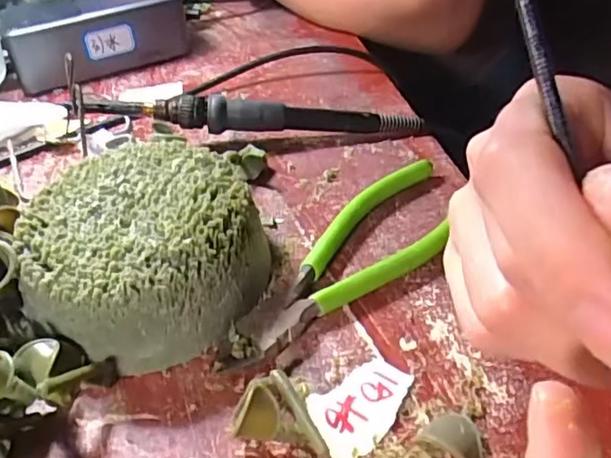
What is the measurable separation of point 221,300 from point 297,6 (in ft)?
1.098

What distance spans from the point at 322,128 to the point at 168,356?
0.574 ft

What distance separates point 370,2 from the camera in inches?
17.38

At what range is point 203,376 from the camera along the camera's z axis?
238mm

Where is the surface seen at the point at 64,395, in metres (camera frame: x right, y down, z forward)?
(-0.086, 0.059, 0.209)

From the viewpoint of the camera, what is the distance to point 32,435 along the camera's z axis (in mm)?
220

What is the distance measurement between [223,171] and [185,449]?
0.118 metres

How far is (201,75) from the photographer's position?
0.438 metres

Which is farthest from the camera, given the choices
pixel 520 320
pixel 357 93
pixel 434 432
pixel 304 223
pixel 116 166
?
pixel 357 93

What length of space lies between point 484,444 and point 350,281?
8.1 cm

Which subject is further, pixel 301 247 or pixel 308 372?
pixel 301 247

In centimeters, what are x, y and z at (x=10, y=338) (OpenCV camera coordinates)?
(-12.4, 4.6, 24.4)

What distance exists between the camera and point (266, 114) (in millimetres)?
344

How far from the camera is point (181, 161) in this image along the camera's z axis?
0.269 metres

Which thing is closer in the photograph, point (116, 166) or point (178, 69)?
point (116, 166)

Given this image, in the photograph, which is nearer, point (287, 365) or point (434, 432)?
point (434, 432)

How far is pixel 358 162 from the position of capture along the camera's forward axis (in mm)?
343

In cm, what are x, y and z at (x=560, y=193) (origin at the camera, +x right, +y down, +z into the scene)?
(4.7, -0.7, 11.0)

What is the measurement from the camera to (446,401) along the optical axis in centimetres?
22.4

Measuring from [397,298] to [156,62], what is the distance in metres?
0.292

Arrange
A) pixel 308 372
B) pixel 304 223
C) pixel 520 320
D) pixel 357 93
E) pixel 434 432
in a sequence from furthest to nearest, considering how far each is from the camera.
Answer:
pixel 357 93 > pixel 304 223 > pixel 308 372 > pixel 434 432 > pixel 520 320

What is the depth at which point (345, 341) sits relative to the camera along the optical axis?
0.812 feet

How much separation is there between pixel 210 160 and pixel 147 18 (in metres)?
0.210
